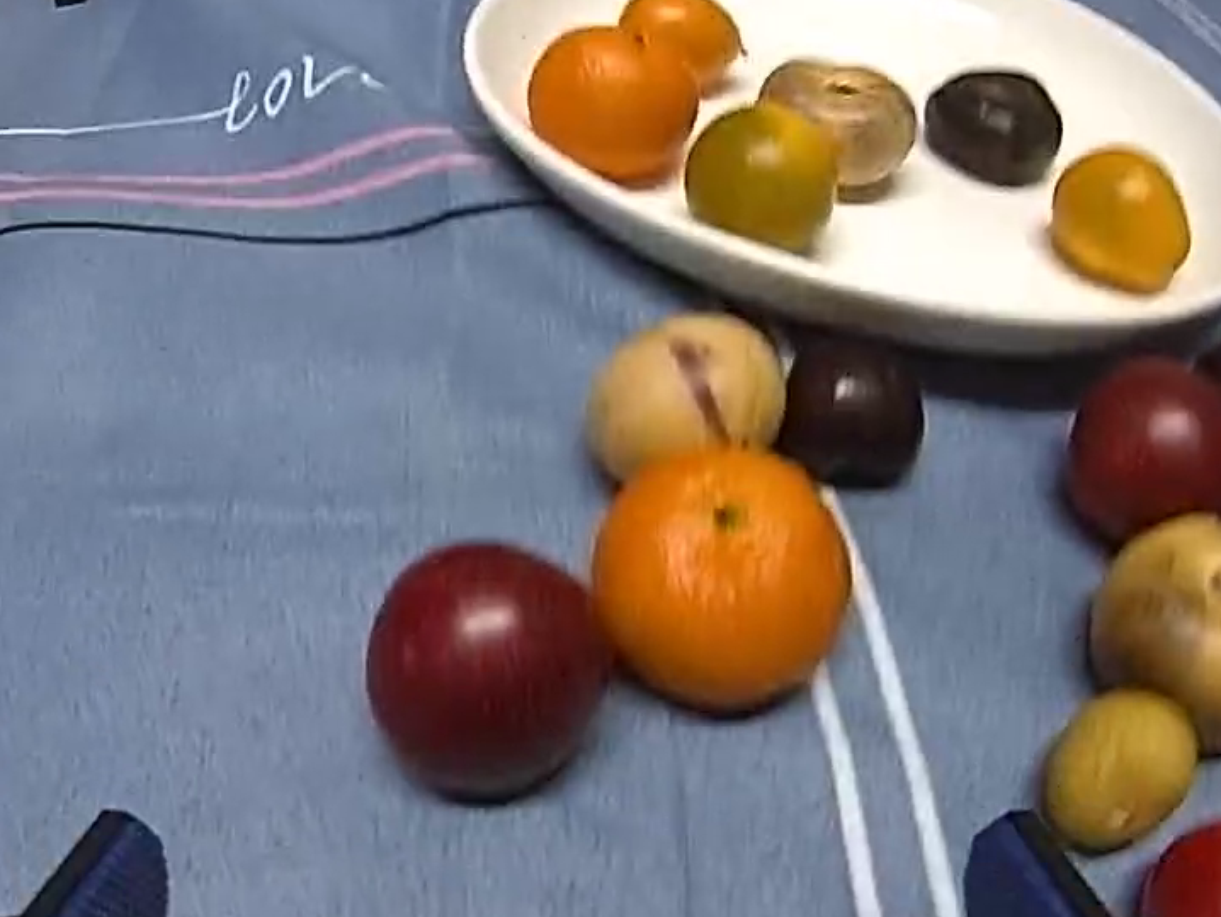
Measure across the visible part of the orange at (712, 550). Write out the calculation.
Physical size ≈ 4.4 cm
Edge pixels: (680, 455), (763, 703)
Size in pixels = √((763 - 680)² + (703 - 455)²) = 262 px
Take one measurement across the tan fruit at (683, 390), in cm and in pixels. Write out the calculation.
Physical size ≈ 4.0 cm
Edge pixels: (586, 414), (783, 367)
Size in pixels = √((783 - 586)² + (414 - 367)²) = 203 px
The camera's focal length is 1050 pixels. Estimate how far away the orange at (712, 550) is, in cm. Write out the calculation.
Distance = focal length × physical size / size in pixels = 1050 × 4.4 / 262 = 17.6 cm
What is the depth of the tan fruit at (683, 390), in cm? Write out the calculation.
Distance = focal length × physical size / size in pixels = 1050 × 4.0 / 203 = 20.7 cm
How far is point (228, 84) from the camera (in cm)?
32.7
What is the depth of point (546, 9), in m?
0.32
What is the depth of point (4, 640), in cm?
18.4
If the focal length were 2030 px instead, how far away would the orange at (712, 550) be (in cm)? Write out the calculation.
Distance = focal length × physical size / size in pixels = 2030 × 4.4 / 262 = 34.1 cm
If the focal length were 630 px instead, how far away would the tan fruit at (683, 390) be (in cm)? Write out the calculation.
Distance = focal length × physical size / size in pixels = 630 × 4.0 / 203 = 12.4 cm
